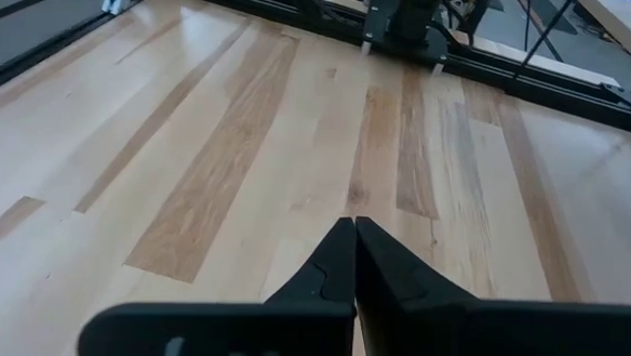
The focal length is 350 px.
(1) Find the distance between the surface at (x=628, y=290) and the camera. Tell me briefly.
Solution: Around 0.296 metres.
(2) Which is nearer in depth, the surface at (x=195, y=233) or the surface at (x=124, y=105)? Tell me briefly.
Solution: The surface at (x=195, y=233) sits closer.
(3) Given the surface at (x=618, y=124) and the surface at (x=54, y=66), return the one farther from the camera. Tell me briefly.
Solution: I'd go with the surface at (x=618, y=124).
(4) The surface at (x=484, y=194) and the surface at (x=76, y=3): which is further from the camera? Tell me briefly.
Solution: Probably the surface at (x=76, y=3).
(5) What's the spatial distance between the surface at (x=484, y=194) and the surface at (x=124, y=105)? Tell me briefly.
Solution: About 0.356 metres, straight-line.
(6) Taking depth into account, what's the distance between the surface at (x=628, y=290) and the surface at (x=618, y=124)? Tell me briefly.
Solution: Roughly 0.318 metres in a straight line.
